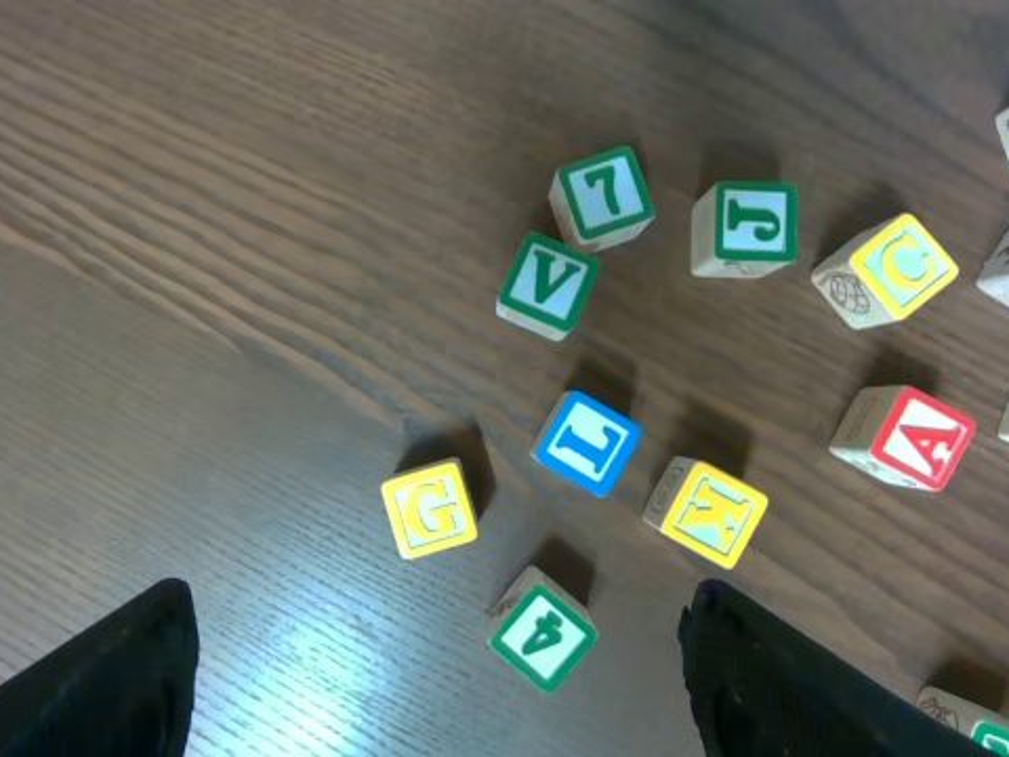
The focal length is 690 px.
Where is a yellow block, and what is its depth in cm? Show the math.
Position in the image: (425, 497)
Edges: (418, 470), (441, 549)
Size in pixels = √((441 - 418)² + (549 - 470)²) = 82 px
True size ≈ 3.0 cm
Depth = focal length · true size / size in pixels = 690 · 3.0 / 82 = 25.2 cm
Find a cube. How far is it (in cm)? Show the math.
Position in the image: (600, 190)
Edges: (557, 217), (646, 186)
Size in pixels = √((646 - 557)² + (217 - 186)²) = 94 px
True size ≈ 3.5 cm
Depth = focal length · true size / size in pixels = 690 · 3.5 / 94 = 25.7 cm
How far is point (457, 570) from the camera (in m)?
0.282
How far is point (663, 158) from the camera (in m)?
0.286
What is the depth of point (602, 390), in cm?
28.2
